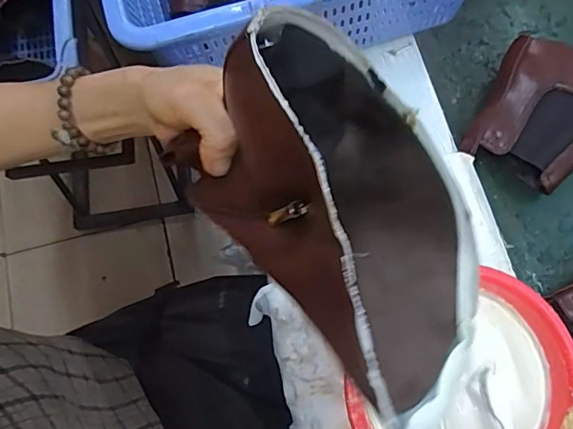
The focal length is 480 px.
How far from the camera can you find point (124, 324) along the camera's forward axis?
0.546 metres

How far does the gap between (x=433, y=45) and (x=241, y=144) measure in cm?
39.2

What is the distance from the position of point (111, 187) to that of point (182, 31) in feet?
3.774

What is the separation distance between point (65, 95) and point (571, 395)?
1.472ft

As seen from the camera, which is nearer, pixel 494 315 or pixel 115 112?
pixel 115 112

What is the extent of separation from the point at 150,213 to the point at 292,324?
0.930 m

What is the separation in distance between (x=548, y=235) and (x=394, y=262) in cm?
31.5

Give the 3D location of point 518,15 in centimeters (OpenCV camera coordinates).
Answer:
(30.7, -26.3, 60.0)

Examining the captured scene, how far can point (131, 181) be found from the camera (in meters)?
1.479

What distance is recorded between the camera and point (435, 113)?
517 millimetres

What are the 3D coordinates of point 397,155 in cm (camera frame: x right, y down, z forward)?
(6.2, -3.3, 26.0)

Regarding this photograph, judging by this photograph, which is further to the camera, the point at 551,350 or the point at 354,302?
the point at 551,350

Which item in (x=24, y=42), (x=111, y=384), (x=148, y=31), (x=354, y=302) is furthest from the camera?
(x=24, y=42)

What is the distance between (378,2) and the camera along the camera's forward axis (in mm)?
460

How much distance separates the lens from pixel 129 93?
0.351 meters

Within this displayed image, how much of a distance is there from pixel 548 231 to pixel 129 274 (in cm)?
107.0

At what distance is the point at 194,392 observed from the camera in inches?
19.72

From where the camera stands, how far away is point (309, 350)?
0.462 metres

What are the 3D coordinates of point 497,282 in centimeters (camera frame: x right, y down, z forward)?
(18.6, 6.0, 39.9)

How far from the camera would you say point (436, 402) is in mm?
298

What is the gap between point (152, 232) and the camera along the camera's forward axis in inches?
51.84

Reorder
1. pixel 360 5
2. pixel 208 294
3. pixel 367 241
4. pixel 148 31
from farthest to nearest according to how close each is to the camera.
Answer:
pixel 208 294 > pixel 360 5 > pixel 148 31 > pixel 367 241
